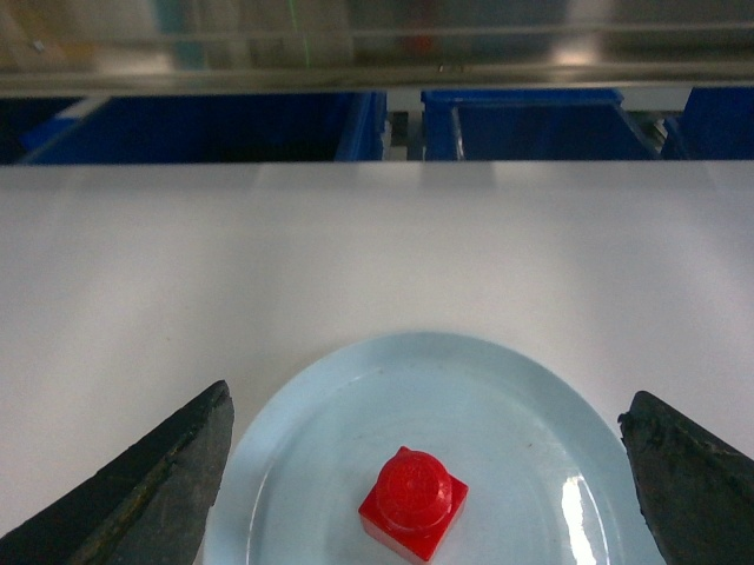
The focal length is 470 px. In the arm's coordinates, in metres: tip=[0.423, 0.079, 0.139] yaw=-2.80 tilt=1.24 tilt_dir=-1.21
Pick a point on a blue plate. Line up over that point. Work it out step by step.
Blue plate: pixel (495, 390)
Going straight down, the gripper lands at: (423, 519)
Offset right in the image ≈ 0.039 m
Offset up in the image ≈ 0.075 m
Image right, in the arm's axes = (cos(yaw), sin(yaw)) = (cos(-2.80), sin(-2.80)) = (-0.942, -0.335)
Image up, in the arm's axes = (-sin(yaw), cos(yaw)) = (0.335, -0.942)
Move = offset right × image right + offset up × image up = 0.039 × (-0.942, -0.335) + 0.075 × (0.335, -0.942) = (-0.012, -0.084) m
New position = tip + move = (0.423, 0.079) + (-0.012, -0.084) = (0.411, -0.005) m
Length of the move = √((-0.012)² + (-0.084)²) = 0.085 m
Already lined up (within 0.02 m)? 0.085 ≥ 0.02, so no
